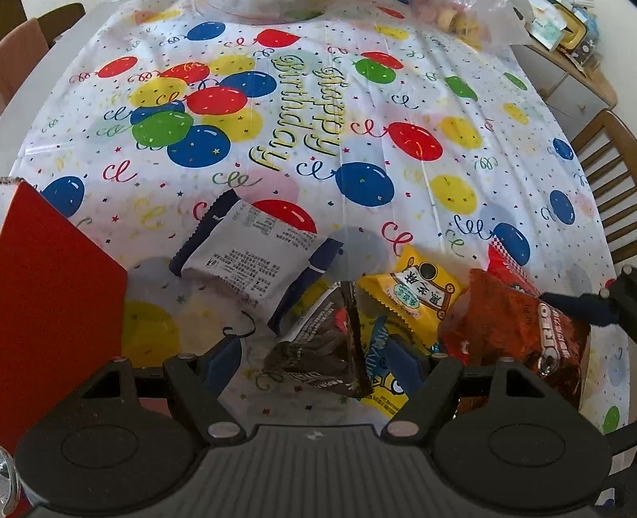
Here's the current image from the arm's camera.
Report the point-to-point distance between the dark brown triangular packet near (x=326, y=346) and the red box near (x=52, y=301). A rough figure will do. 121 mm
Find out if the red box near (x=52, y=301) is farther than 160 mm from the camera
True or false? false
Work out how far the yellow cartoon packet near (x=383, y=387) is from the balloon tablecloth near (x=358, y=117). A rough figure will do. 209 mm
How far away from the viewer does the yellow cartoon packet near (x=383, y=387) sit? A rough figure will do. 159 mm
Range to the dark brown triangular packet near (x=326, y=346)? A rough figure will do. 130 mm
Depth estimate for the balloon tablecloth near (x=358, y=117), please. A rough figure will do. 239 mm
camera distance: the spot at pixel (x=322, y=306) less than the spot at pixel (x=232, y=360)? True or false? false
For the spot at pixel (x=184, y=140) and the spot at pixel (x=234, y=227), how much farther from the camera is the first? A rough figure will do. 33 mm
